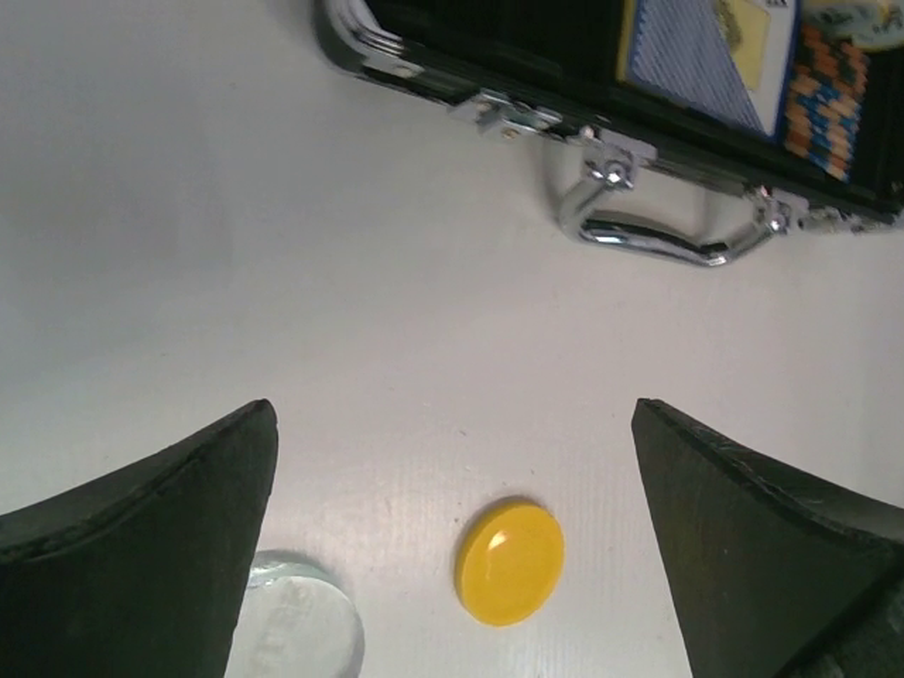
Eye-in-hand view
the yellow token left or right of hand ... Right
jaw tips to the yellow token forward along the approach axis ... 7mm
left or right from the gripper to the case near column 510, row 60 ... Right
